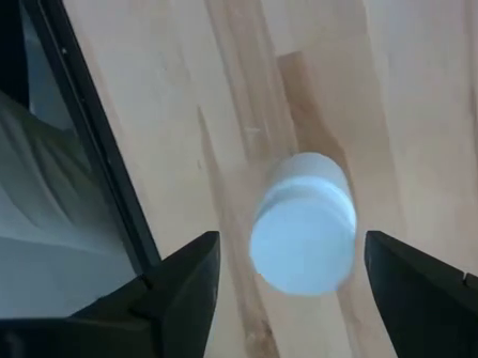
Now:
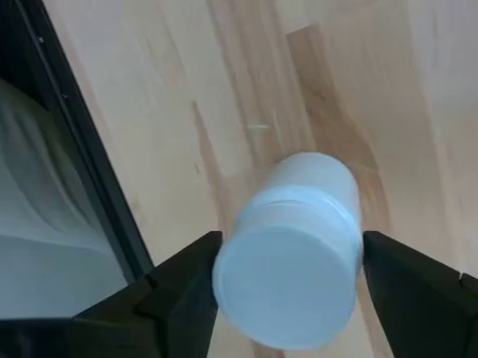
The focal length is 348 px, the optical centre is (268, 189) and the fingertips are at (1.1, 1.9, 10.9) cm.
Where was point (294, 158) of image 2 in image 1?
[298, 158]
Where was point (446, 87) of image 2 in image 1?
[399, 103]
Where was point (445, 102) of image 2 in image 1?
[398, 115]
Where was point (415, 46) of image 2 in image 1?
[376, 71]
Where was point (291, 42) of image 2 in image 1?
[281, 64]
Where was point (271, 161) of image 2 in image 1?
[262, 159]
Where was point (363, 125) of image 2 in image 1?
[336, 130]
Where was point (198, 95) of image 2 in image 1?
[202, 101]
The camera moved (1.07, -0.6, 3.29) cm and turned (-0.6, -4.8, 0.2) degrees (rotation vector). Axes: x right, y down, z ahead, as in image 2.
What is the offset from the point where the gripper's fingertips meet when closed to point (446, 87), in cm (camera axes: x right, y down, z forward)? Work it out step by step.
Match in image 1: (399, 103)
Lens distortion: small, but the parallax is too slight for a reliable depth
Estimated depth: about 12.4 cm
Right of the camera = (x - centre x) * depth / focal length = (446 - 268) * 12.4 / 348 = 6.3 cm
Down from the camera = (y - centre y) * depth / focal length = (87 - 189) * 12.4 / 348 = -3.6 cm
From the fingertips = (right, down, depth) - fingertips = (6.3, -3.6, 12.4) - (1.1, 1.9, 10.9) = (5.2, -5.5, 1.5) cm
Between the fingers? no
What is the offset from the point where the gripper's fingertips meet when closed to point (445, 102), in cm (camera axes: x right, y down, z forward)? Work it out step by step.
Match in image 1: (398, 115)
Lens distortion: small
Corrected for the turn = (398, 115) rotated by (0.6, 4.8, -0.2) degrees = (432, 108)
Shift in x = 432 - 445 = -13 px
Pixels from centre = 432 - 268 = 164 px
Depth = (focal length * move right - pixels from centre * move ahead) / shift = (348 * 1.07 - 164 * 3.29) / (-13) = (372.36 - 539.56) / (-13) = -167.2 / (-13) = 12.9 cm
Right of the camera = (x - centre x) * depth / focal length = (445 - 268) * 12.9 / 348 = 6.6 cm
Down from the camera = (y - centre y) * depth / focal length = (102 - 189) * 12.9 / 348 = -3.2 cm
From the fingertips = (right, down, depth) - fingertips = (6.6, -3.2, 12.9) - (1.1, 1.9, 10.9) = (5.5, -5.1, 2.0) cm
Between the fingers? no
